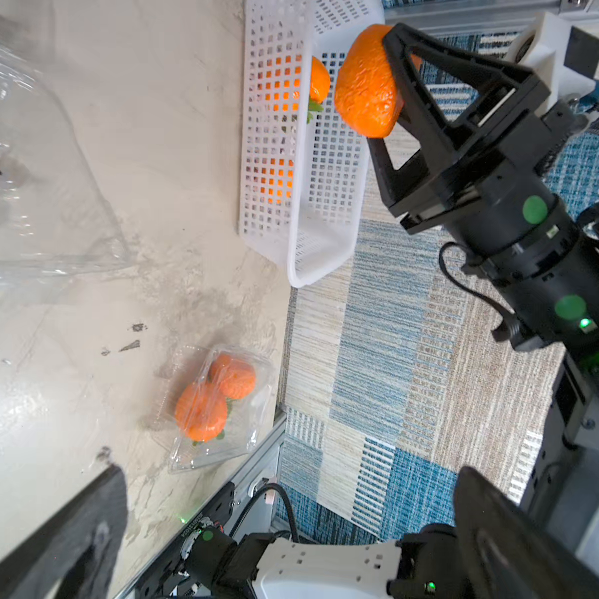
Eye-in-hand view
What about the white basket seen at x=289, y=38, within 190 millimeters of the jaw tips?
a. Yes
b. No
b
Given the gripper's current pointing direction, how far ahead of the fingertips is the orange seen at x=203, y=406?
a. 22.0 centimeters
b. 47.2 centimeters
a
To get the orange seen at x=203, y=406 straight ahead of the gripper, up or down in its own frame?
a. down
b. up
a
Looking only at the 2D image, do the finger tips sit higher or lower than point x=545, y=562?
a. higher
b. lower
a
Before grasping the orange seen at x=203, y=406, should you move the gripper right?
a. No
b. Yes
a
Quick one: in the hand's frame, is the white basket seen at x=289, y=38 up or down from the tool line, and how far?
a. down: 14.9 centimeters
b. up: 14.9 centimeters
b
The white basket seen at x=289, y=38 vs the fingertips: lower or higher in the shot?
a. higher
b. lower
a
